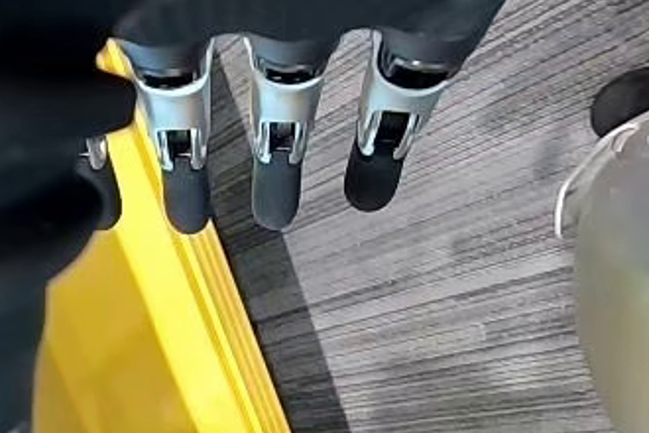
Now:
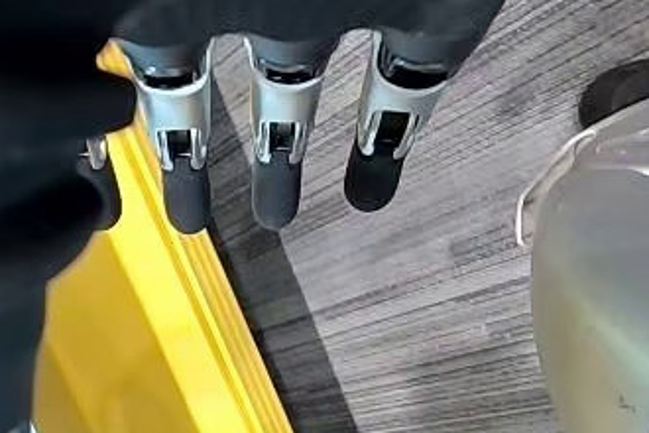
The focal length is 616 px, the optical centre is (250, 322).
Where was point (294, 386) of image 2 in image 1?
[285, 379]
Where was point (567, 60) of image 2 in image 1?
[581, 62]
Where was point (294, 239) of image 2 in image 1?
[293, 232]
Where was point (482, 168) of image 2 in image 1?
[489, 166]
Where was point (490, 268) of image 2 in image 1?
[492, 267]
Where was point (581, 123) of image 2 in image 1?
[592, 125]
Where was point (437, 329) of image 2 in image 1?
[434, 326]
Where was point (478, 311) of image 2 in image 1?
[477, 310]
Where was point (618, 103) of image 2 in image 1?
[634, 106]
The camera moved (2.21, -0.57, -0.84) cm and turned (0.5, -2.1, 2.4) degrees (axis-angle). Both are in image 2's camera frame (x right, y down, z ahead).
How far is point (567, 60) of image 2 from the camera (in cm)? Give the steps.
Match in image 1: (581, 62)
Lens distortion: small
Without the rotation = (581, 62) rotated by (-0.5, 2.1, -2.4) degrees = (598, 49)
Disparity in x = 598 − 567 = 31 px
Pixels from centre = 598 − 250 = 348 px
Depth = (focal length × move right − pixels from centre × move ahead) / disparity = (616 × 2.21 − 348 × (-0.84)) / 31 = (1361.36 − (-292.32)) / 31 = 1653.68 / 31 = 53.3 cm
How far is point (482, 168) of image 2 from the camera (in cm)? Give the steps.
Match in image 1: (489, 166)
Lens distortion: small
Without the rotation = (489, 166) rotated by (-0.5, 2.1, -2.4) degrees = (508, 159)
Disparity in x = 508 − 482 = 26 px
Pixels from centre = 508 − 250 = 258 px
Depth = (focal length × move right − pixels from centre × move ahead) / disparity = (616 × 2.21 − 258 × (-0.84)) / 26 = (1361.36 − (-216.72)) / 26 = 1578.08 / 26 = 60.7 cm
